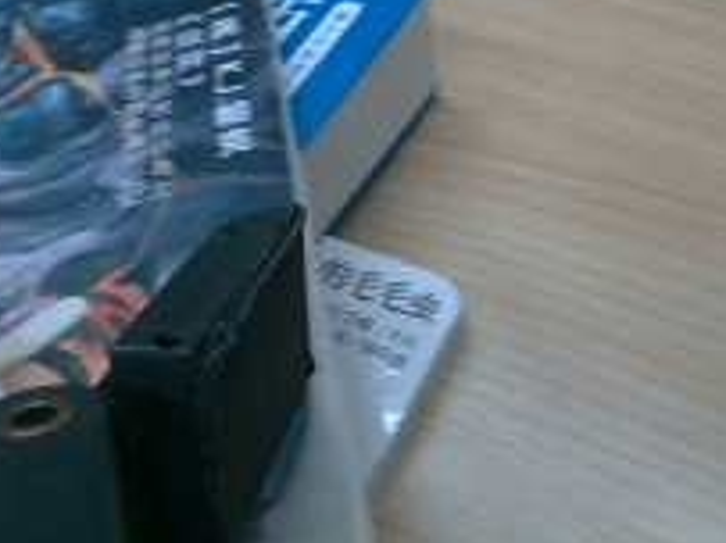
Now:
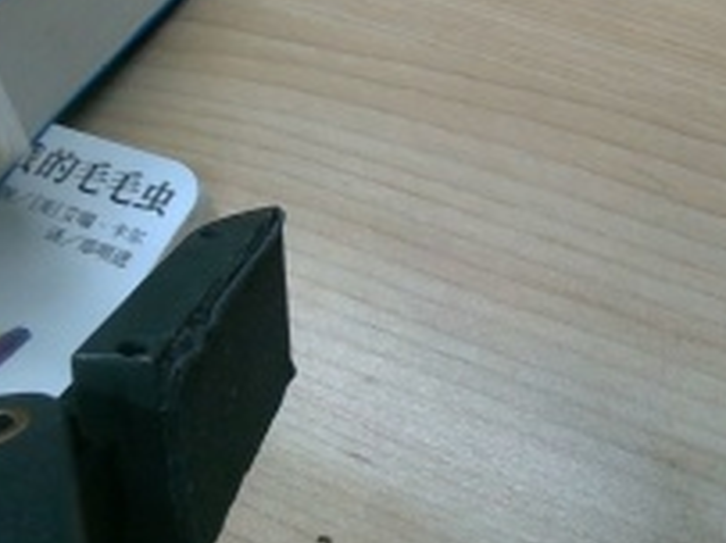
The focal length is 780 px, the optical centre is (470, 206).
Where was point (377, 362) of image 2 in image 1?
[625, 466]
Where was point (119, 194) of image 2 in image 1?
[390, 302]
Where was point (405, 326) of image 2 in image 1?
[648, 434]
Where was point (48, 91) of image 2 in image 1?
[326, 208]
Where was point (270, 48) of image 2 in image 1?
[498, 168]
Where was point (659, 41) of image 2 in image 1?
out of view
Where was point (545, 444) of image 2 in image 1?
out of view
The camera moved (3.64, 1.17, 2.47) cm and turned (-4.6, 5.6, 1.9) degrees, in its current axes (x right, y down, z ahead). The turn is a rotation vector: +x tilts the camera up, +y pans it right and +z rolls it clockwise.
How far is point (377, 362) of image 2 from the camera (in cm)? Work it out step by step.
Match in image 1: (625, 466)
Lens distortion: small
Without the rotation = (625, 466) rotated by (4.6, -5.6, -1.9) degrees = (552, 391)
Shift in x = 552 - 377 = 175 px
Pixels from centre = 552 - 470 = 82 px
Depth = (focal length · move right - pixels from centre · move ahead) / shift = (780 · 3.64 - 82 · 2.47) / 175 = (2839.2 - 202.54) / 175 = 2636.66 / 175 = 15.1 cm
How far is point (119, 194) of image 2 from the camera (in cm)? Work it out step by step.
Match in image 1: (390, 302)
Lens distortion: small
Without the rotation = (390, 302) rotated by (4.6, -5.6, -1.9) degrees = (315, 244)
Shift in x = 315 - 119 = 196 px
Pixels from centre = 315 - 470 = -155 px
Depth = (focal length · move right - pixels from centre · move ahead) / shift = (780 · 3.64 - (-155) · 2.47) / 196 = (2839.2 - (-382.85)) / 196 = 3222.05 / 196 = 16.4 cm
